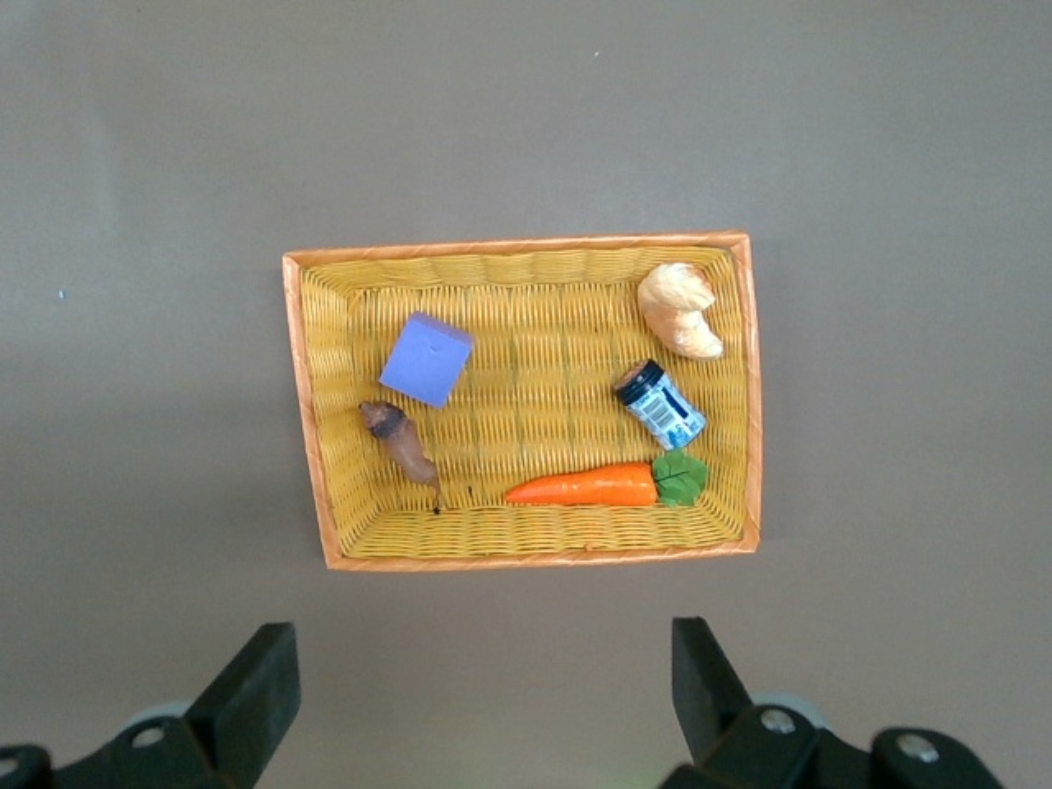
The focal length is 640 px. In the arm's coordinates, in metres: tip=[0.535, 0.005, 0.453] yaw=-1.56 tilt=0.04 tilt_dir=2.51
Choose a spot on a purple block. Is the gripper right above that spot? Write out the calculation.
Purple block: pixel (429, 354)
Going straight down, the gripper lands at: (525, 390)
Gap right in the picture ≈ -0.080 m
Gap up in the picture ≈ 0.040 m
Picture right, in the arm's axes = (cos(yaw), sin(yaw)) = (cos(-1.56), sin(-1.56)) = (0.011, -1.000)
Picture up, in the arm's axes = (-sin(yaw), cos(yaw)) = (1.000, 0.011)
Move = gap right · picture right + gap up · picture up = -0.080 · (0.011, -1.000) + 0.040 · (1.000, 0.011) = (0.039, 0.080) m
Target = tip + move = (0.535, 0.005) + (0.039, 0.080) = (0.574, 0.085) m
Length of the move = √(0.039² + 0.080²) = 0.089 m
Lined up (within 0.02 m)? 0.089 ≥ 0.02, so no
